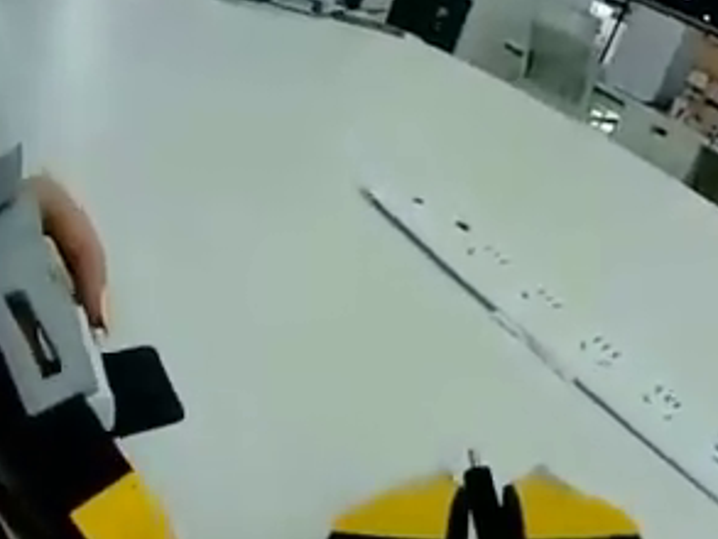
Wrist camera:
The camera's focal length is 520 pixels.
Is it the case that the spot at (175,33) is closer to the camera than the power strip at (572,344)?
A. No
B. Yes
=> A
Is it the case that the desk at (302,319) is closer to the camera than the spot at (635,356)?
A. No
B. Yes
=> B
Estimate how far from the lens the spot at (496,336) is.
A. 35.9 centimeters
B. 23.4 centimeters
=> B
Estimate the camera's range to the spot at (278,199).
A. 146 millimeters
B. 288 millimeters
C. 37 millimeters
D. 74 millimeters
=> B
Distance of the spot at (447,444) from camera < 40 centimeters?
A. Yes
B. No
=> A
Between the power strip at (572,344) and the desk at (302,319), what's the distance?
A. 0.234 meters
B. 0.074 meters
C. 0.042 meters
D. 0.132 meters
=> D
